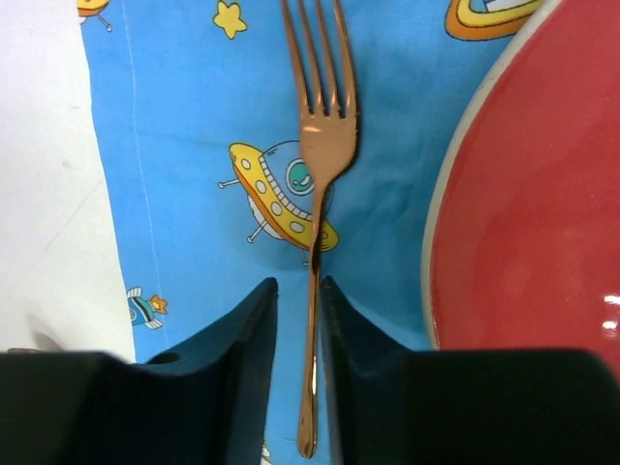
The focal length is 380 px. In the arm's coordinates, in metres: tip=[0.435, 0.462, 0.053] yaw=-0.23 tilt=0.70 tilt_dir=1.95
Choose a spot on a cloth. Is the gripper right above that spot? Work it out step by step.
Cloth: pixel (192, 75)
Where the gripper would land: (310, 274)
Gap right in the picture ≈ -0.048 m
Gap up in the picture ≈ 0.079 m
Picture right, in the arm's axes = (cos(yaw), sin(yaw)) = (cos(-0.23), sin(-0.23)) = (0.974, -0.228)
Picture up, in the arm's axes = (-sin(yaw), cos(yaw)) = (0.228, 0.974)
Move = gap right * picture right + gap up * picture up = -0.048 * (0.974, -0.228) + 0.079 * (0.228, 0.974) = (-0.029, 0.088) m
Target = tip + move = (0.435, 0.462) + (-0.029, 0.088) = (0.406, 0.550) m
Distance to move = sqrt((-0.029)^2 + 0.088^2) = 0.093 m
Lined up (within 0.02 m)? 0.093 >= 0.02, so no
